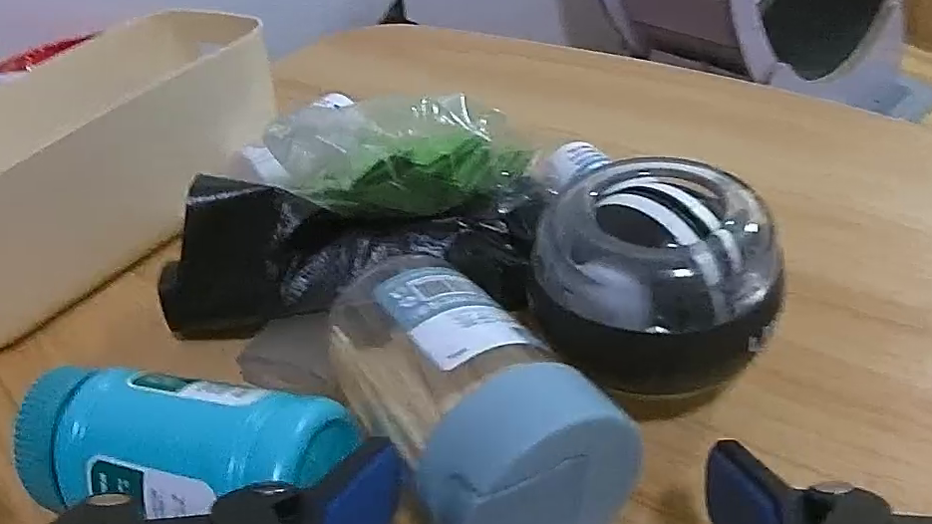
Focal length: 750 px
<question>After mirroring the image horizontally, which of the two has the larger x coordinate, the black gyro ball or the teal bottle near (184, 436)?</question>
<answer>The teal bottle</answer>
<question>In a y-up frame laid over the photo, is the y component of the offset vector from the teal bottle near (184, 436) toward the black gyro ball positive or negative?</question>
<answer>Positive</answer>
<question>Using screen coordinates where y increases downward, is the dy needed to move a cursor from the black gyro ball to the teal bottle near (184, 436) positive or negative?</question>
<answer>Positive</answer>
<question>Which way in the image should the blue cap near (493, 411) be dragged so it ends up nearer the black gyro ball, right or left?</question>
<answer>Right</answer>
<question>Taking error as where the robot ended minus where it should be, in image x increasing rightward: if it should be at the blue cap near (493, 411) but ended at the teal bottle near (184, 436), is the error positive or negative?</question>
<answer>Negative</answer>
